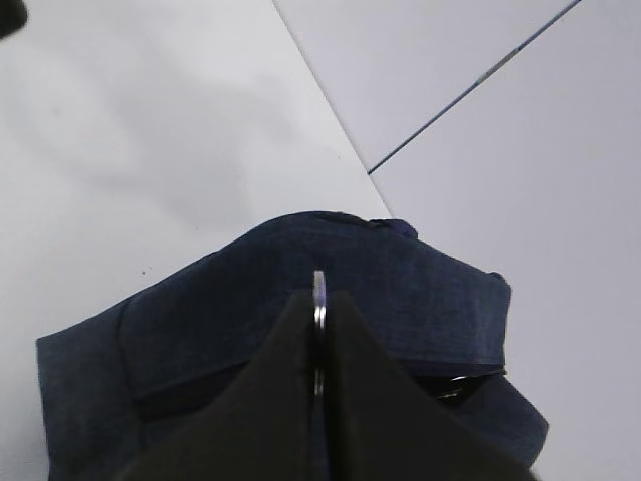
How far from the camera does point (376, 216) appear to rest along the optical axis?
0.569 metres

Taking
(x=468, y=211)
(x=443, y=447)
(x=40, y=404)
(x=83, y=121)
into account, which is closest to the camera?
(x=443, y=447)

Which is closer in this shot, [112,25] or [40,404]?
[40,404]

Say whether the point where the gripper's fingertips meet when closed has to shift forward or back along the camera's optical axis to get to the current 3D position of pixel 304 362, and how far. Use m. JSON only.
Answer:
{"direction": "back", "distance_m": 0.035}

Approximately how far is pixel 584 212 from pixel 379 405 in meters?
0.451

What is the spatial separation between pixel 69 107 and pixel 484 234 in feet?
1.355

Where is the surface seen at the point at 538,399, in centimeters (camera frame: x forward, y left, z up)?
(52.0, -22.7, -18.7)

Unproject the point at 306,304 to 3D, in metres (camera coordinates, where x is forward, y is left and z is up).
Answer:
(0.107, 0.003, -0.018)

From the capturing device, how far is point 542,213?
0.480 m

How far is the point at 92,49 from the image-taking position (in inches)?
18.20

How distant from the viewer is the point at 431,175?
54.8 centimetres

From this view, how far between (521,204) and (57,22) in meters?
0.473

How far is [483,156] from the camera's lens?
1.655ft

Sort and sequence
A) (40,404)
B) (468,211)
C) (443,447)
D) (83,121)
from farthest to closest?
(468,211), (83,121), (40,404), (443,447)

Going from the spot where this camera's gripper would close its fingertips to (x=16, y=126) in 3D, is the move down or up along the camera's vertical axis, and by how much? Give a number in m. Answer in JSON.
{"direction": "up", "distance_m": 0.098}

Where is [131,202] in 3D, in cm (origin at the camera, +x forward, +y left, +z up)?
(39.7, 15.3, 1.5)

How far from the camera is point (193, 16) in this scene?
0.567 metres

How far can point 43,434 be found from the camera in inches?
11.69

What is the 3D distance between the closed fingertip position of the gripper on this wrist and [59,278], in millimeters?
282

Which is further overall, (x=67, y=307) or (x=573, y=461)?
(x=573, y=461)

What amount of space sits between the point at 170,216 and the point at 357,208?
8.75 inches

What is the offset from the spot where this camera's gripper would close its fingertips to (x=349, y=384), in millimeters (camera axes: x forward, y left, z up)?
(-43, -5, 0)

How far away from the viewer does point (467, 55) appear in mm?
494

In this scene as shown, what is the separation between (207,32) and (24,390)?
0.419 m

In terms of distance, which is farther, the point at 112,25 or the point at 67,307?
the point at 112,25

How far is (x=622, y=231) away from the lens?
441mm

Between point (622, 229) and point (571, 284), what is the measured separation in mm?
69
